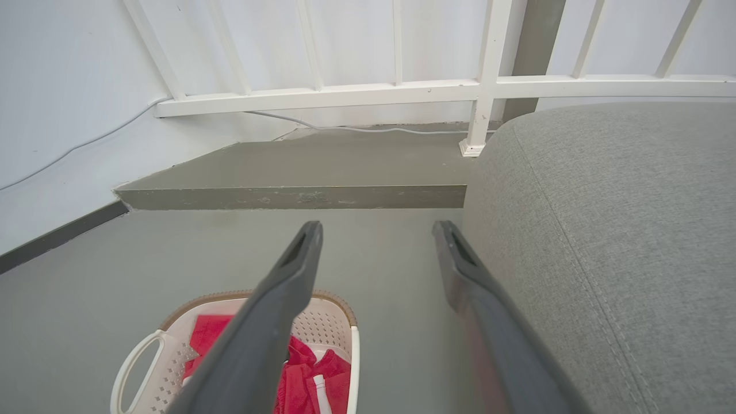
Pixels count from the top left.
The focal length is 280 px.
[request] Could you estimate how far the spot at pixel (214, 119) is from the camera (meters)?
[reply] 0.848 meters
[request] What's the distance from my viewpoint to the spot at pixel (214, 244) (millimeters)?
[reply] 691 millimeters
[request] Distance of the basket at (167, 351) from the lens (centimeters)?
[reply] 38.1 centimeters
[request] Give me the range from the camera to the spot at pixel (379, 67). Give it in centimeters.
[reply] 86.2 centimeters
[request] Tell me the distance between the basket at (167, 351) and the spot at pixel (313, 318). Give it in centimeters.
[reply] 20.4 centimeters
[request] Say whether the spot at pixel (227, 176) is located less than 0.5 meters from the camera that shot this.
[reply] no
